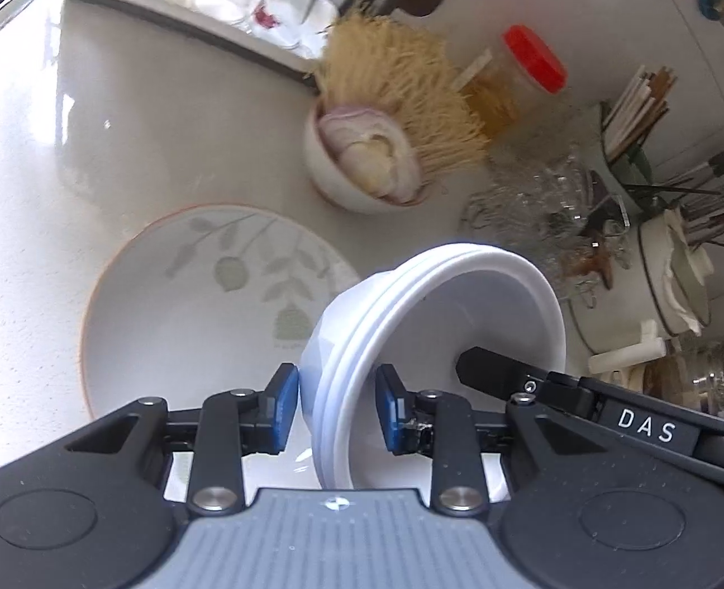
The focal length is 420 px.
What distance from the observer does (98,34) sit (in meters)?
0.26

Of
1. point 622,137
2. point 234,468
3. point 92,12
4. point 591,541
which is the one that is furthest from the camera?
point 622,137

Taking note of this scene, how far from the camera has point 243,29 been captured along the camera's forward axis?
13.06 inches

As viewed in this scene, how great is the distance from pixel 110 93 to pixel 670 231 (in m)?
0.65

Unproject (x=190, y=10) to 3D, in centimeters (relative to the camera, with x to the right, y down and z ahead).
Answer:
(-15.4, -25.9, 29.6)

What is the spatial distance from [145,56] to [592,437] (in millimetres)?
388

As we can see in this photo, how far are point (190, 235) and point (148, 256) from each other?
0.03 meters

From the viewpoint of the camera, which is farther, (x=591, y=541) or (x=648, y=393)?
(x=648, y=393)

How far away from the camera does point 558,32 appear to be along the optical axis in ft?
1.30

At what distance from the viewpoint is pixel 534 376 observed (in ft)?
0.53

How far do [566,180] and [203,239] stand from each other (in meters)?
0.31

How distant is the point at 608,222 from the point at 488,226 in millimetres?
143

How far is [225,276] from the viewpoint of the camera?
0.25 meters

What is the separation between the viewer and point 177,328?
23.3 centimetres

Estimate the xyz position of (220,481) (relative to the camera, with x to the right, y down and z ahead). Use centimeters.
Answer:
(-2.4, 3.3, 6.5)

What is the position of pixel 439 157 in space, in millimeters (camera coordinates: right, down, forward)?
(63, -108, 317)

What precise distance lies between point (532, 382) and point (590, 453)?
0.09 metres

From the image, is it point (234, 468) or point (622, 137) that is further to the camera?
point (622, 137)

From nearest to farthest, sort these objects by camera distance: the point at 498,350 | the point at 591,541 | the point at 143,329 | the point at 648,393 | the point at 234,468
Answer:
the point at 591,541
the point at 234,468
the point at 498,350
the point at 143,329
the point at 648,393

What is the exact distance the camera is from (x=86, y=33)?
0.830 feet

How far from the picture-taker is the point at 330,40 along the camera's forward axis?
280 mm

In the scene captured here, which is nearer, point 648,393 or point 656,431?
point 656,431

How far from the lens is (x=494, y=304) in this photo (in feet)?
0.56
